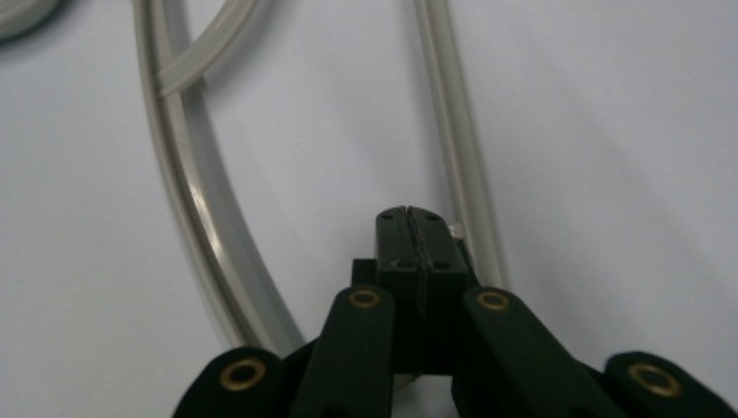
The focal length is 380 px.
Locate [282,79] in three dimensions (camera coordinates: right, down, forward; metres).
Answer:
(-0.033, -0.049, 0.144)

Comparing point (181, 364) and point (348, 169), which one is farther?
point (348, 169)

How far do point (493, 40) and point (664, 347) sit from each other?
12.0 centimetres

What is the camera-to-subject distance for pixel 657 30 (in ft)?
0.467

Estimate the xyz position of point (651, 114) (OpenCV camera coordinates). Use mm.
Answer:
(103, -34, 136)

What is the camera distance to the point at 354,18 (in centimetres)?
14.7

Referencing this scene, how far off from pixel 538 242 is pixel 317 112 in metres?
0.091

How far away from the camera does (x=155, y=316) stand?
0.127m

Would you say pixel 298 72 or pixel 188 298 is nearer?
pixel 188 298

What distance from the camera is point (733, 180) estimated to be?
13.1cm

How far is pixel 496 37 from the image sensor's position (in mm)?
143

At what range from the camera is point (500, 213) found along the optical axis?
0.411 feet

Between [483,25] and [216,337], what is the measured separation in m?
0.142

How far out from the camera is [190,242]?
0.422 ft

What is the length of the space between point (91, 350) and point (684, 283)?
19.8 cm

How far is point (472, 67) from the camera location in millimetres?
142
